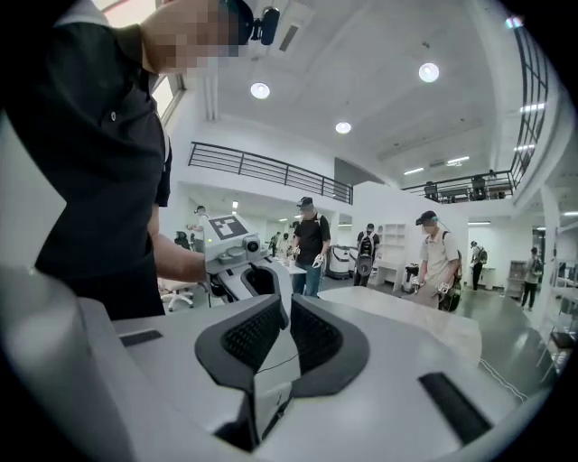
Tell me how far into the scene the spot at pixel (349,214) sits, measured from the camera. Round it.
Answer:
554 cm.
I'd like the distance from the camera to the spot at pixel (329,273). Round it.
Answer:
I'd estimate 437 cm.
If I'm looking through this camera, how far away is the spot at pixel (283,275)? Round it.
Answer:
I'd say 21 cm.
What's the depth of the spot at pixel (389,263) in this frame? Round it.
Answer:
350 cm from the camera.
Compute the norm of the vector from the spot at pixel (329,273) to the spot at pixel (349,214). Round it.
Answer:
Approximately 276 cm.
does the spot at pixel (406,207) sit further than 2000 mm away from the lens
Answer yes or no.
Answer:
Yes
